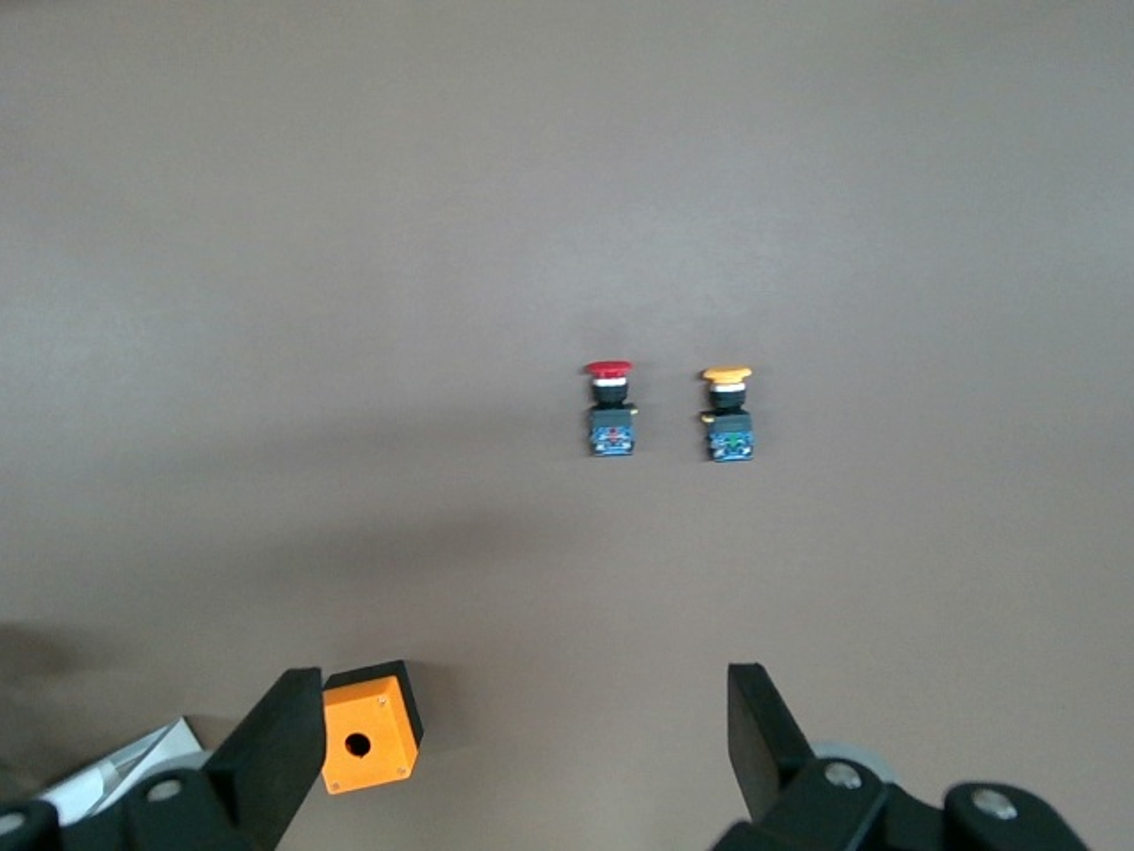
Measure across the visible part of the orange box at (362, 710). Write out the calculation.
True size ≈ 9.9 cm
Opposite edges: (353, 670), (379, 784)
Apparent size = √((379 - 353)² + (784 - 670)²) = 117 px
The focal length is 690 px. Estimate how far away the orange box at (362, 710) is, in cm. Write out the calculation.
Distance = focal length × true size / apparent size = 690 × 9.9 / 117 = 58.4 cm
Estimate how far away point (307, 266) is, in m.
0.572
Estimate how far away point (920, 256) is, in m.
0.577
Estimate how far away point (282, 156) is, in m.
0.559
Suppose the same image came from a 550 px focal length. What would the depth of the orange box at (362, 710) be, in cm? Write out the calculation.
Distance = focal length × true size / apparent size = 550 × 9.9 / 117 = 46.5 cm
